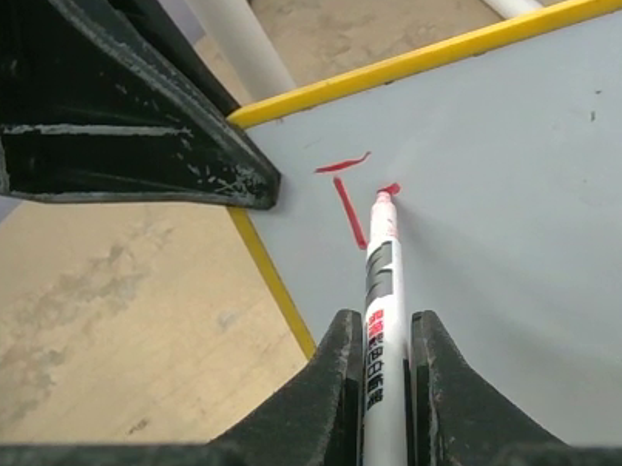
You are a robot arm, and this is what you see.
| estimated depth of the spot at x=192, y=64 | 21 centimetres |
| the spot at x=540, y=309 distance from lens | 22 centimetres |
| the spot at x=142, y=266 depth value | 55 centimetres |
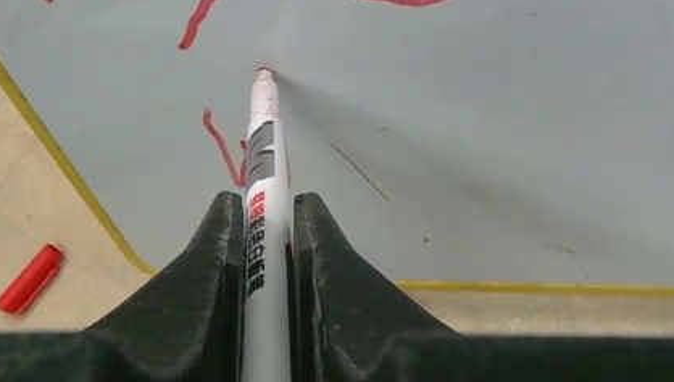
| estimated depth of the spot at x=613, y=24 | 18 centimetres |
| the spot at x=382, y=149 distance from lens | 23 centimetres |
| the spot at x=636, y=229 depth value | 24 centimetres |
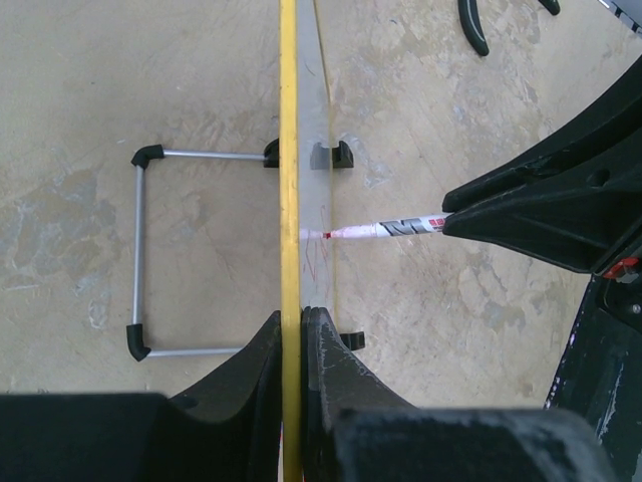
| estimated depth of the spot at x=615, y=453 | 39 centimetres |
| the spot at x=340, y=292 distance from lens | 35 centimetres |
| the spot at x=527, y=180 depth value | 22 centimetres |
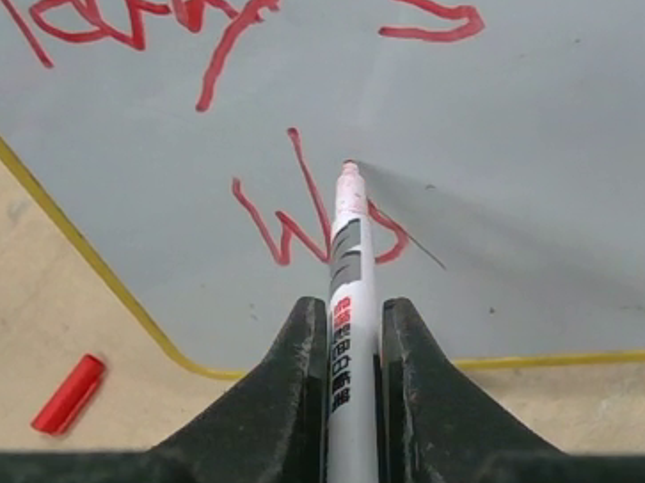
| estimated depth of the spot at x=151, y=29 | 20 centimetres |
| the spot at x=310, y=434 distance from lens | 10 centimetres |
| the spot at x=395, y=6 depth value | 18 centimetres |
